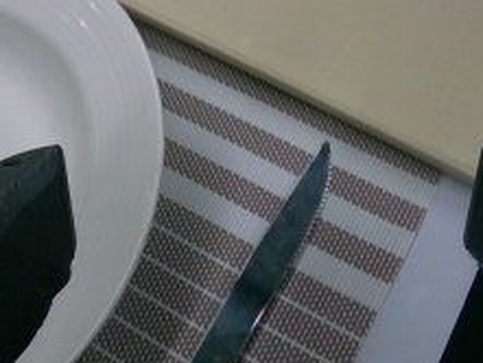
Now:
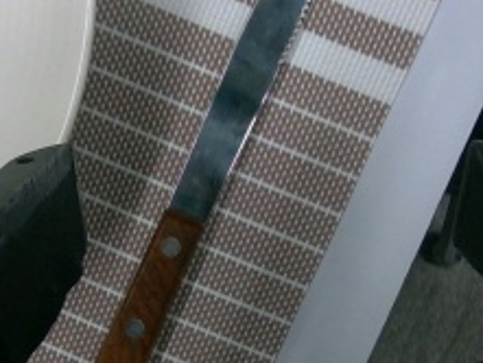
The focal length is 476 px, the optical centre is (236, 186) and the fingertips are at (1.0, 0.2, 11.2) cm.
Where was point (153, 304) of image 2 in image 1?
out of view
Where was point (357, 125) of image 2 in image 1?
[348, 326]
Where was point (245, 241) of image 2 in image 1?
out of view
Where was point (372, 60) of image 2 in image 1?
[362, 273]
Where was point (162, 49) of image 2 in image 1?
[197, 246]
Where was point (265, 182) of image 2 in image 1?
out of view
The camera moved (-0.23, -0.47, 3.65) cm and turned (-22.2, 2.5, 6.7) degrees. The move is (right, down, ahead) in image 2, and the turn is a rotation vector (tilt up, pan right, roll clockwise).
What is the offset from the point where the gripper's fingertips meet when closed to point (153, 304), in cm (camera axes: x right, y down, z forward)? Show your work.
Same point in image 1: out of view, so can't triangulate
Estimated depth ≈ 15.5 cm
Right of the camera = (x − centre x) × depth / focal length = (153 − 236) × 15.5 / 476 = -2.7 cm
Down from the camera = (y − centre y) × depth / focal length = (304 − 186) × 15.5 / 476 = 3.8 cm
From the fingertips = (right, down, depth) − fingertips = (-2.7, 3.8, 15.5) − (1.0, 0.2, 11.2) = (-3.7, 3.6, 4.3) cm
Between the fingers? no
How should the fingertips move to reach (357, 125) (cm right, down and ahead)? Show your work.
Same point in image 1: (348, 326)
Lens distortion: small
With the camera's turn undone = (348, 326) rotated by (22.2, -2.5, -6.7) degrees = (327, 125)
Shift in x = 327 − 357 = -30 px
Pixels from centre = 327 − 236 = 91 px
Depth = (focal length × move right − pixels from centre × move ahead) / shift = (476 × (-0.23) − 91 × 3.65) / (-30) = (-109.48 − 332.15) / (-30) = -441.63 / (-30) = 14.7 cm
Right of the camera = (x − centre x) × depth / focal length = (357 − 236) × 14.7 / 476 = 3.7 cm
Down from the camera = (y − centre y) × depth / focal length = (125 − 186) × 14.7 / 476 = -1.9 cm
From the fingertips = (right, down, depth) − fingertips = (3.7, -1.9, 14.7) − (1.0, 0.2, 11.2) = (2.7, -2.1, 3.5) cm
Between the fingers? no
